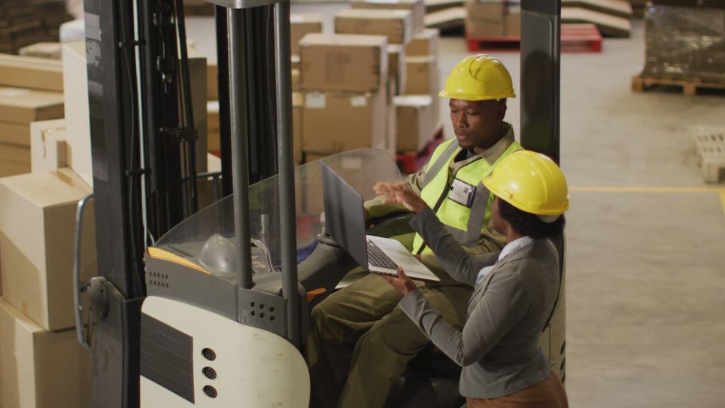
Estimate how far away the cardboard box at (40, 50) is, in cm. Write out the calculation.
Edges: (19, 49), (61, 51)
True size ≈ 35.1 cm
Size in the image = sqrt((61 - 19)^2 + (51 - 49)^2) = 42 px
Focal length ≈ 1030 px
Depth = focal length * true size / size in the image = 1030 * 35.1 / 42 = 860.8 cm
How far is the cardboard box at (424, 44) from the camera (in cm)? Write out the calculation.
Edges: (405, 45), (438, 45)
True size ≈ 32.1 cm
Size in the image = 438 - 405 = 33 px
Depth = focal length * true size / size in the image = 1030 * 32.1 / 33 = 1001.9 cm
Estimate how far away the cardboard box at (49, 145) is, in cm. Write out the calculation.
Edges: (48, 120), (48, 171)
True size ≈ 26.7 cm
Size in the image = 171 - 120 = 51 px
Depth = focal length * true size / size in the image = 1030 * 26.7 / 51 = 539.2 cm
